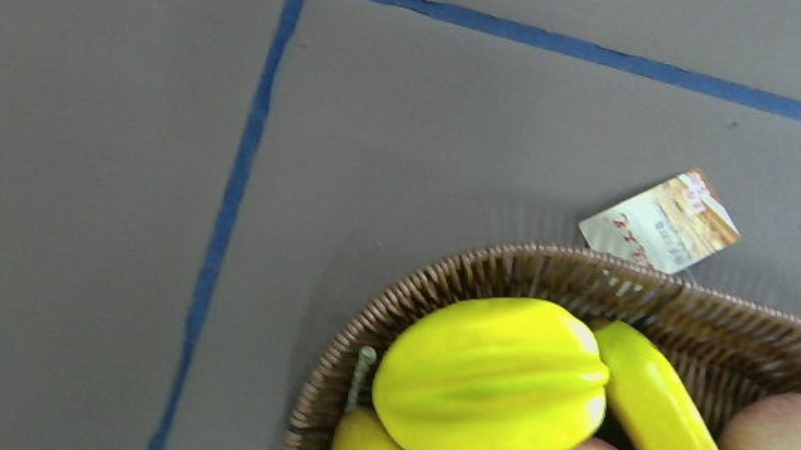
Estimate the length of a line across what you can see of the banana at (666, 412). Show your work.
True span ≈ 3.1 cm
Edges: (628, 434), (690, 399)
Span in the image = √((690 − 628)² + (434 − 399)²) = 71 px
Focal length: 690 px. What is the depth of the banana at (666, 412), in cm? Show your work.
Depth = focal length × true span ÷ span in the image = 690 × 3.1 ÷ 71 = 30.1 cm
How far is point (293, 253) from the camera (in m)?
0.362
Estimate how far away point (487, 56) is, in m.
0.368
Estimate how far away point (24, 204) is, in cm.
36.0
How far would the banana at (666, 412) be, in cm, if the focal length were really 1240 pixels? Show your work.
Depth = focal length × true span ÷ span in the image = 1240 × 3.1 ÷ 71 = 54.1 cm
